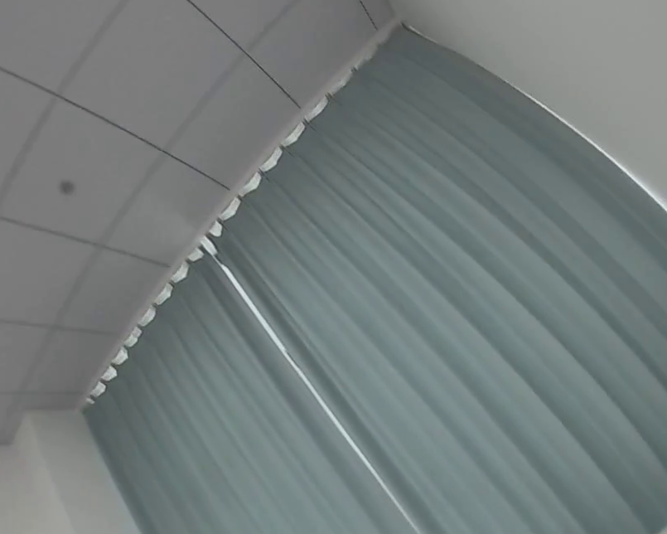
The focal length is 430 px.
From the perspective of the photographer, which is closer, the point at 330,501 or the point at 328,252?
the point at 330,501

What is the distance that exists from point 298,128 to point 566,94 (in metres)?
1.412

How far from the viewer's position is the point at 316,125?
2.455m

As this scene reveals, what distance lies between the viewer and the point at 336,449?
1894 millimetres

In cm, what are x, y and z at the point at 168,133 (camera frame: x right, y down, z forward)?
(-78.2, -67.3, 204.6)

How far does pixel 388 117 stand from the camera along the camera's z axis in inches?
88.93

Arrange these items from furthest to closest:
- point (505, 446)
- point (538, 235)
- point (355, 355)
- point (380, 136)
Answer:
1. point (380, 136)
2. point (355, 355)
3. point (538, 235)
4. point (505, 446)

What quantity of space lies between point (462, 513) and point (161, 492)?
184.4cm

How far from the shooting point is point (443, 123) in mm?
2109

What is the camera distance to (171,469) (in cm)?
231.1

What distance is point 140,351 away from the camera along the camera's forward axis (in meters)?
2.667

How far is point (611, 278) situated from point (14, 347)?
3.067 meters

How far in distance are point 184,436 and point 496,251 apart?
6.501 feet

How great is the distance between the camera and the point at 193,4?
5.599 ft

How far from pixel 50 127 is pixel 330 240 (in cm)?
137.8

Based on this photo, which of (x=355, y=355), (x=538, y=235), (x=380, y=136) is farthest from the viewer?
(x=380, y=136)

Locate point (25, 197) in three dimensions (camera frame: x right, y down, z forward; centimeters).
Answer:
(-137.4, -38.6, 173.5)

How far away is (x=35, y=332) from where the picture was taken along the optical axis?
2.188m

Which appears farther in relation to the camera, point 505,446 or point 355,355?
point 355,355

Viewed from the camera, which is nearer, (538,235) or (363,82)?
(538,235)

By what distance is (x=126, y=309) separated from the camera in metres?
2.585

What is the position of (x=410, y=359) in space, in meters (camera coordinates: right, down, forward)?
(0.345, 0.399, 1.860)

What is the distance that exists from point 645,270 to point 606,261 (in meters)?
0.168
